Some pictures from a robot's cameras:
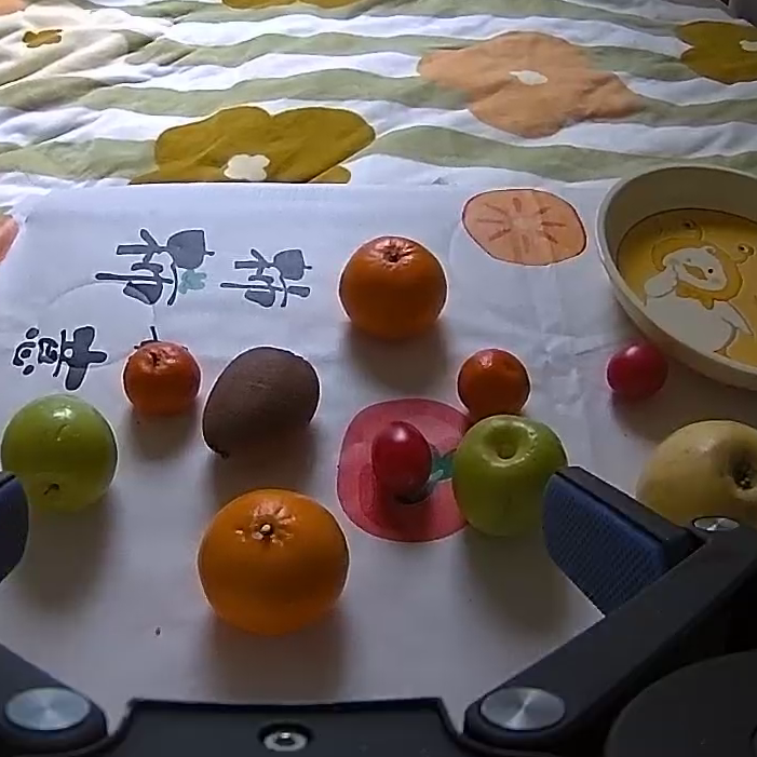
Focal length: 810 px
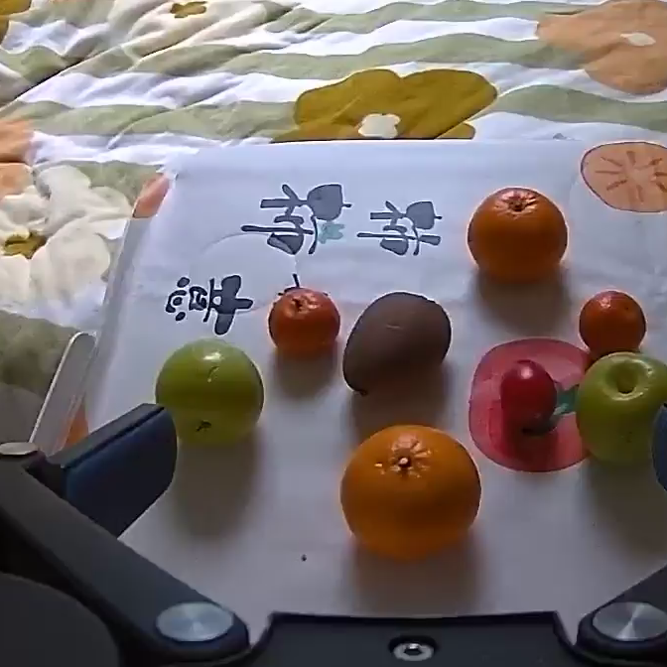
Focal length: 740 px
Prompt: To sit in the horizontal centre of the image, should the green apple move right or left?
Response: left

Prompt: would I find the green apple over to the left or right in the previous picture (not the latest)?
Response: right

